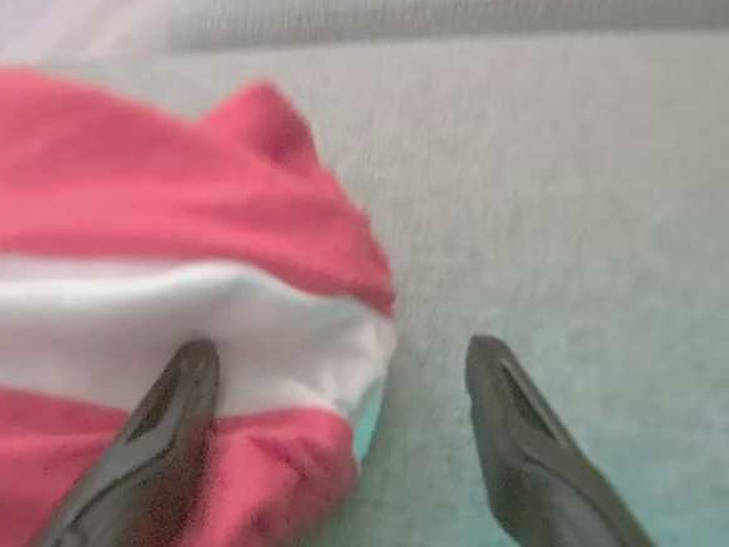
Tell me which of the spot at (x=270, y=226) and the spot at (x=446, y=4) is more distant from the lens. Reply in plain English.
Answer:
Out of the spot at (x=270, y=226) and the spot at (x=446, y=4), the one further from the camera is the spot at (x=446, y=4).
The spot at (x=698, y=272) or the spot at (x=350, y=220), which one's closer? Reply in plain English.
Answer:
Of the spot at (x=350, y=220) and the spot at (x=698, y=272), the lower depth value goes to the spot at (x=350, y=220).
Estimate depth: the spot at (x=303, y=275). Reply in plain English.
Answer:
The estimated depth of the spot at (x=303, y=275) from the camera is 10.2 cm.
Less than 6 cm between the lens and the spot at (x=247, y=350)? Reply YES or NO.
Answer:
NO
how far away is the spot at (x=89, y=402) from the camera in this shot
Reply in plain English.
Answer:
In this image, the depth of the spot at (x=89, y=402) is roughly 9.5 cm.
